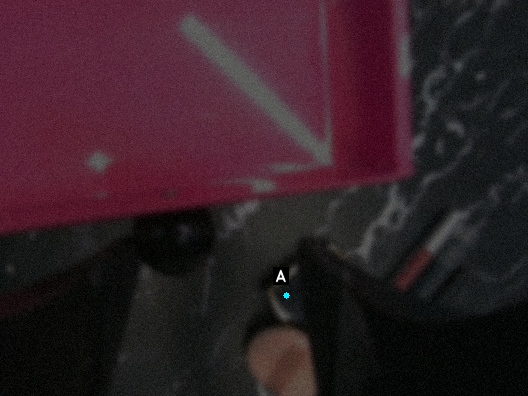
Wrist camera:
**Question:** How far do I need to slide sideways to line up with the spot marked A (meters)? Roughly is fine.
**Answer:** 0.05 meters to the right

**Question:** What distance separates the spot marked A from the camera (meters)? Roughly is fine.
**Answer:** 0.27 meters

